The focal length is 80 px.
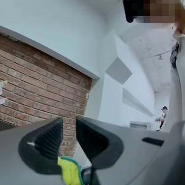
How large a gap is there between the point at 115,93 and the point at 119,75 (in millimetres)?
228

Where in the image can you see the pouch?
(72,179)

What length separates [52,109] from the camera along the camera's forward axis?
2.001ft

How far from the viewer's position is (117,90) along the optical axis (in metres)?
0.972

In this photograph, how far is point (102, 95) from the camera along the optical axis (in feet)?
2.560

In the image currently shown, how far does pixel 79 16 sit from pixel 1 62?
1.125 meters

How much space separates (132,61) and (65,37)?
5.491 feet

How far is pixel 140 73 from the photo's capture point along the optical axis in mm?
2105

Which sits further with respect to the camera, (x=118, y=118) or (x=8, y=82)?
(x=118, y=118)

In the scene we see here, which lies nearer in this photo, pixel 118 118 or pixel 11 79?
pixel 11 79

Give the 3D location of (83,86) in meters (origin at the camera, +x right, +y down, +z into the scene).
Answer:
(-0.103, -0.065, 0.863)

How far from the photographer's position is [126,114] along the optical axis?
5.220 ft

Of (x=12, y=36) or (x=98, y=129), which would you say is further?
(x=12, y=36)

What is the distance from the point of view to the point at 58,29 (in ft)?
1.754

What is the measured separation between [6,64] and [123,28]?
5.029 ft

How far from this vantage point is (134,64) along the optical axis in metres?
1.787

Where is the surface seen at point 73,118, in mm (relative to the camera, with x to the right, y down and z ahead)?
(-178, 271, 759)

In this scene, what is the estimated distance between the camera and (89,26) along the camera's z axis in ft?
2.838
